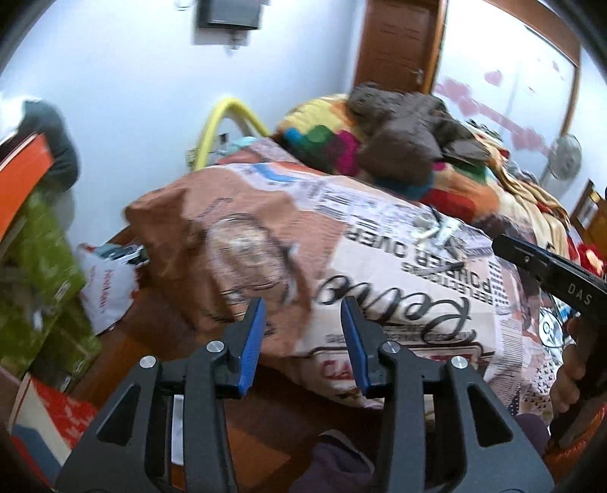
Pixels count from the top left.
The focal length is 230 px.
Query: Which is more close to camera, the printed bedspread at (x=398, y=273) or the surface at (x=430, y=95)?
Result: The printed bedspread at (x=398, y=273)
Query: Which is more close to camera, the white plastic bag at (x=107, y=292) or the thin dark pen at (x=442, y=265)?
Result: The thin dark pen
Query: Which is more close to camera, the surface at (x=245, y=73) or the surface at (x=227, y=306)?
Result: The surface at (x=227, y=306)
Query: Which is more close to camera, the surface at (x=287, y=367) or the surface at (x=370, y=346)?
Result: The surface at (x=370, y=346)
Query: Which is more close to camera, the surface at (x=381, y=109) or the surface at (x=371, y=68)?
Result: The surface at (x=381, y=109)
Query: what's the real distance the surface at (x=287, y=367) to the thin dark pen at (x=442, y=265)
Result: 334 mm
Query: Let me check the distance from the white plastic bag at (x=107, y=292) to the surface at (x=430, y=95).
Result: 1331 mm
